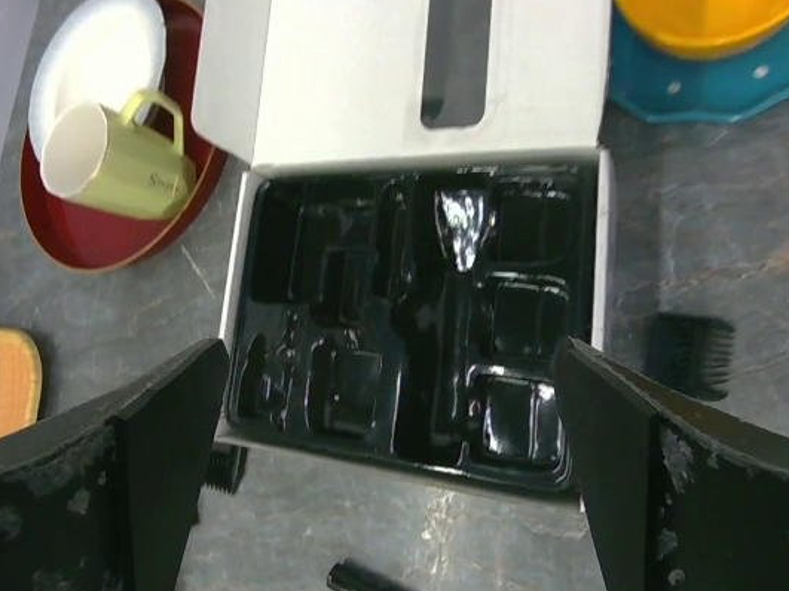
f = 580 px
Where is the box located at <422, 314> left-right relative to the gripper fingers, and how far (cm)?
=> Right by 2.0 cm.
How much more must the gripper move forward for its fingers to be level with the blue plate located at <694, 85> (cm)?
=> 24.7 cm.
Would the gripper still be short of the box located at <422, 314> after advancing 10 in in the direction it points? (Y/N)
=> N.
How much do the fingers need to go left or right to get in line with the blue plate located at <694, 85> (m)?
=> Right by 0.194 m.
